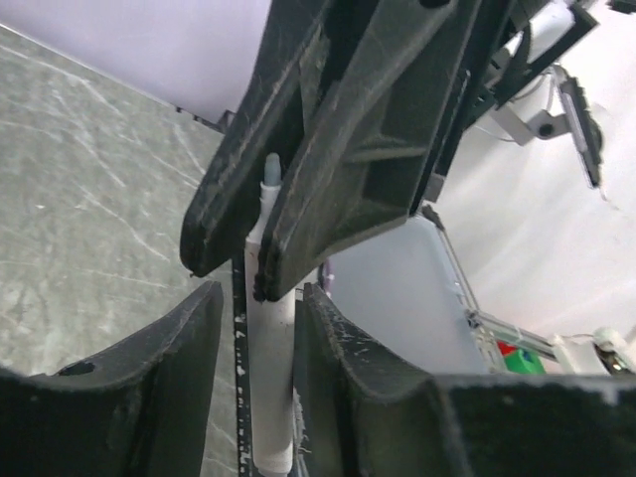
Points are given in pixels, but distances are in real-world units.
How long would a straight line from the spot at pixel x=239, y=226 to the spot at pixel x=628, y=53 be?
1.198 m
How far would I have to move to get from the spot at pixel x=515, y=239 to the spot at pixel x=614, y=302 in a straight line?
1.022 m
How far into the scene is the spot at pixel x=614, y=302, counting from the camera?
2.172 m
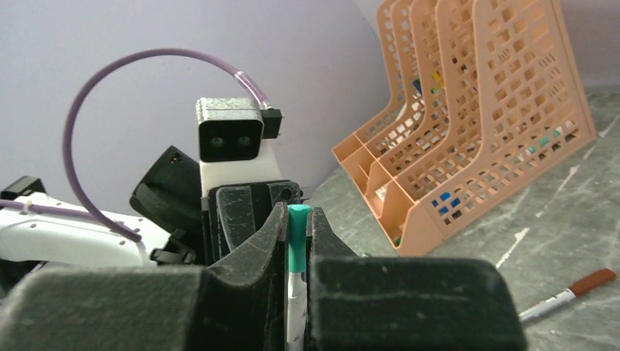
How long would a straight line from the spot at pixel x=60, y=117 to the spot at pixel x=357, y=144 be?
0.601 m
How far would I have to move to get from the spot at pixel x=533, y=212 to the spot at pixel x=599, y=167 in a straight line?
0.099 m
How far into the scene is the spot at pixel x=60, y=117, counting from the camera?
0.612 m
